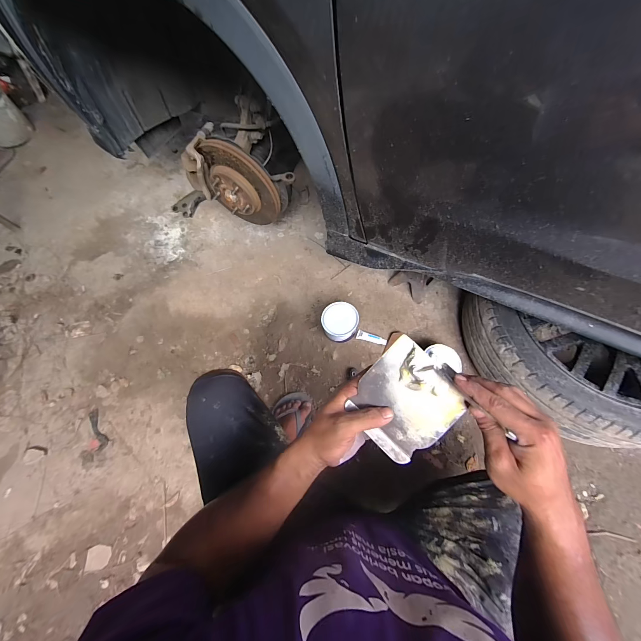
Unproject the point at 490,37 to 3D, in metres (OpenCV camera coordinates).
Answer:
(0.171, -0.285, 0.285)

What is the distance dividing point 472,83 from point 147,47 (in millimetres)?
1031

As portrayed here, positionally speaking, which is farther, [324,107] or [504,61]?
[324,107]

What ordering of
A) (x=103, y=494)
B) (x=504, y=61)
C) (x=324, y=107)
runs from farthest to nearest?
(x=103, y=494), (x=324, y=107), (x=504, y=61)

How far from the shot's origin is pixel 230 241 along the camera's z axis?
4.164ft

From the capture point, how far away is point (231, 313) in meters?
1.114

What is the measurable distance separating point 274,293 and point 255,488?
2.737ft

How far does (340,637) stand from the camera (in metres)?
0.208

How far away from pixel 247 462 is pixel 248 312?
0.707 m

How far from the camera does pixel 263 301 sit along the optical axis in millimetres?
1115

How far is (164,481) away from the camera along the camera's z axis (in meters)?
0.882

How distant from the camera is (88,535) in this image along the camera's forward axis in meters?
0.837

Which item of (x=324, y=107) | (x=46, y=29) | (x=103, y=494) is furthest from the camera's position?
(x=103, y=494)

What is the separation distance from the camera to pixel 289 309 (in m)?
1.084

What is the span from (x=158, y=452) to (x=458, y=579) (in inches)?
34.57

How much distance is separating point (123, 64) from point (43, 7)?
213mm

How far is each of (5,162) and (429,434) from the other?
8.587 ft

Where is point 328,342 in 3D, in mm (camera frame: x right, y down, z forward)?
(28, 77, 1005)

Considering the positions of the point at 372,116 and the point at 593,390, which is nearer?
the point at 372,116

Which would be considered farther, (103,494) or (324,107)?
(103,494)

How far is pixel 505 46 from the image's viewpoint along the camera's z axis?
286 millimetres

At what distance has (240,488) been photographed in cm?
36.5

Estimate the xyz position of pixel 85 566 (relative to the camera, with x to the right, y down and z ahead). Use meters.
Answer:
(-0.669, 0.701, 0.806)
